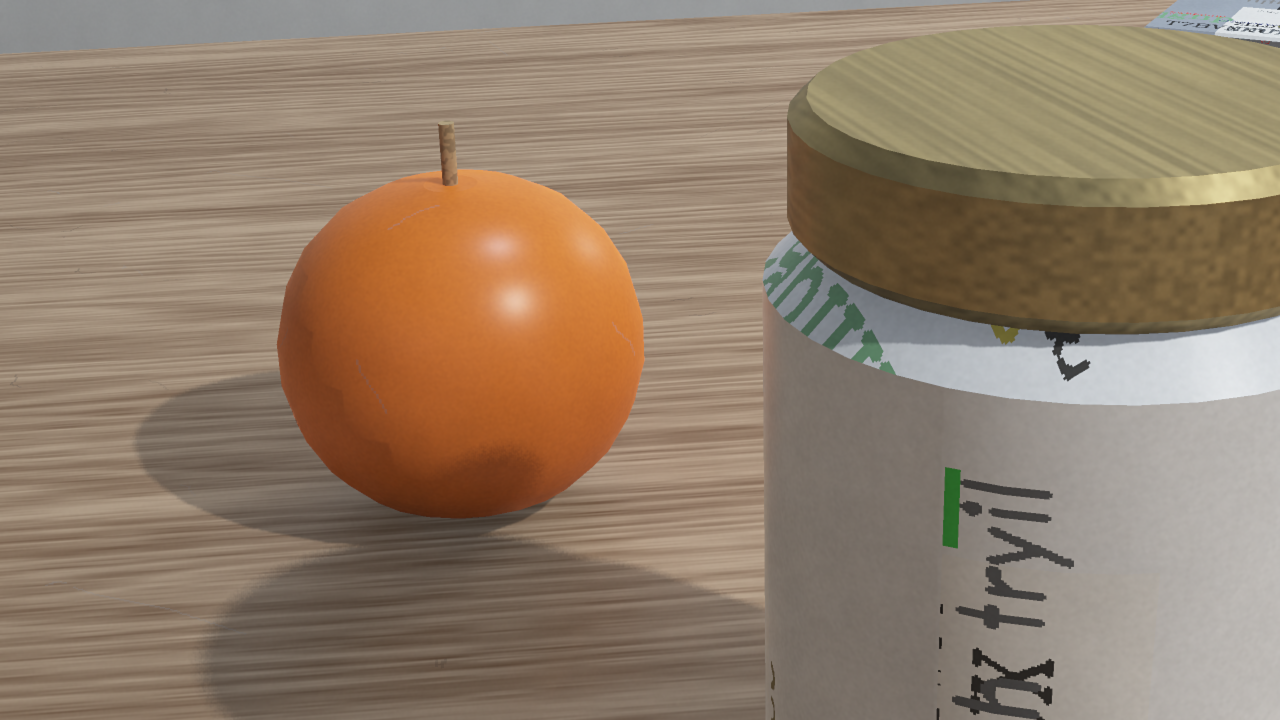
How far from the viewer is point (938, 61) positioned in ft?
0.688

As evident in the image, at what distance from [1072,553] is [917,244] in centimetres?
3.3

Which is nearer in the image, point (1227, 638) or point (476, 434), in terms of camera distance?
point (1227, 638)

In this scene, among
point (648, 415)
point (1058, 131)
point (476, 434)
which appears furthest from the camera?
point (648, 415)

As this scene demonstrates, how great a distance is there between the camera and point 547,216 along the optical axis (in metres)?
0.307

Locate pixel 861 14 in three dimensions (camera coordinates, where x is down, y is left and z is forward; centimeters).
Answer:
(-11.5, -7.4, 64.2)

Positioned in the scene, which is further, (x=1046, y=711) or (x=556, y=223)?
(x=556, y=223)

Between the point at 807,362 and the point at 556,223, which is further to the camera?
the point at 556,223

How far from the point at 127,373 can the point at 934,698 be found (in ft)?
0.771

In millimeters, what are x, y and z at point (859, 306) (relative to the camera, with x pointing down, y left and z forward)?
(-5, -22, 189)

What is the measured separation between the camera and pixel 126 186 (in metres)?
0.497

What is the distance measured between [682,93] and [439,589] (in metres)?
0.285

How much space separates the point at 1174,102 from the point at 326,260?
0.152 meters

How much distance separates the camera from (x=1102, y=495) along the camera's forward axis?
0.179 meters

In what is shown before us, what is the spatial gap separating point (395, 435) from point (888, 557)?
12.3cm

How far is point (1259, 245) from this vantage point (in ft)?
0.569

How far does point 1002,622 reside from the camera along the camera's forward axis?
7.34 inches

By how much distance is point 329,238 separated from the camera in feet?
1.008

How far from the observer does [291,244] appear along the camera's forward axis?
45.2cm

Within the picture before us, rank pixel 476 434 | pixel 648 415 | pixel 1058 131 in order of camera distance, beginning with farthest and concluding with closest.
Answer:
pixel 648 415
pixel 476 434
pixel 1058 131

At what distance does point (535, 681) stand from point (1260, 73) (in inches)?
5.29

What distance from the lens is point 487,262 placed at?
11.64 inches

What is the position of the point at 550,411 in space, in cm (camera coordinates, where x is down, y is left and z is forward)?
(0.8, 1.4, 29.9)
